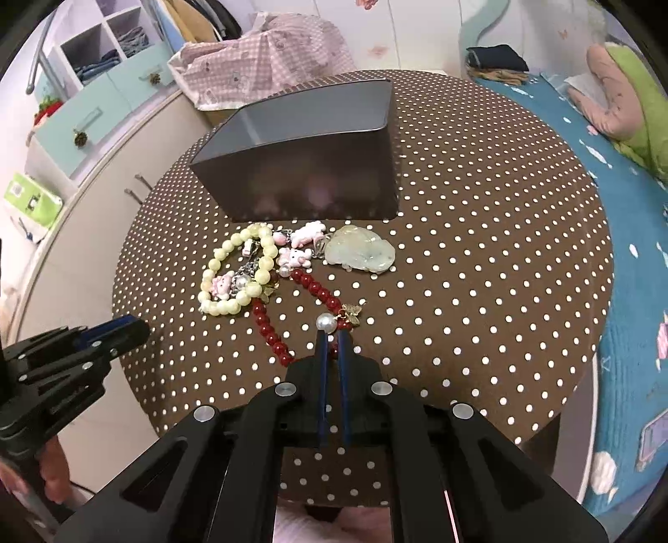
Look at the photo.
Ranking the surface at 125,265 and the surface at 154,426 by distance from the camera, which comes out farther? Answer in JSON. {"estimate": "surface at 125,265"}
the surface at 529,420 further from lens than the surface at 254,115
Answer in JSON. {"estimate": false}
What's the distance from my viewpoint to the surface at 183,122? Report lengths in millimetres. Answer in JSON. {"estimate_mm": 801}
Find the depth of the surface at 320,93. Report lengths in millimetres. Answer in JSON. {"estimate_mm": 164}
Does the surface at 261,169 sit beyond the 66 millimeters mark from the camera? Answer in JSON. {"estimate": true}
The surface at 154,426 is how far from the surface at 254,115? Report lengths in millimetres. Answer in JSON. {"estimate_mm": 255}
